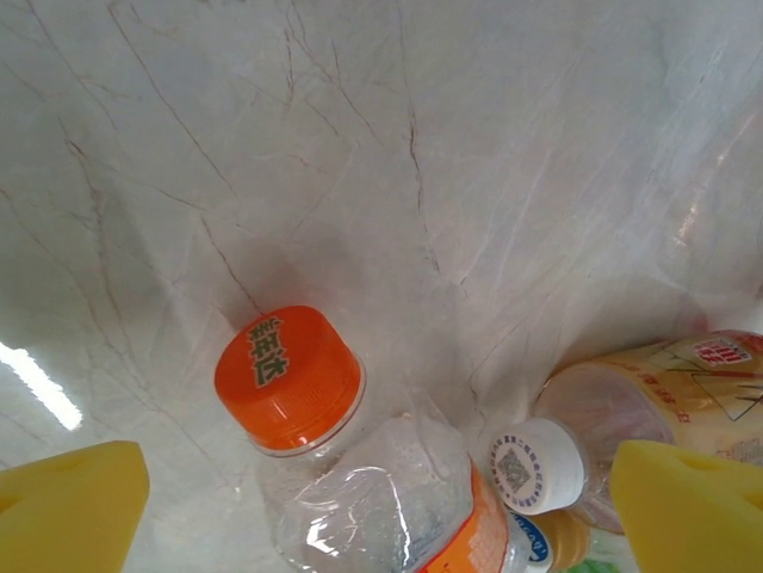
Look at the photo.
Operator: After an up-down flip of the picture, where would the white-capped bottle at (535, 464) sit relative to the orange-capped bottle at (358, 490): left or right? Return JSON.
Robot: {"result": "right"}
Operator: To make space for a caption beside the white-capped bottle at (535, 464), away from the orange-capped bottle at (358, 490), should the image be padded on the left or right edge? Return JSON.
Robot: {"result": "right"}
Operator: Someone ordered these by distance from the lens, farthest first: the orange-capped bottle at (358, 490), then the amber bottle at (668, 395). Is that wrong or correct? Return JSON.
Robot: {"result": "wrong"}
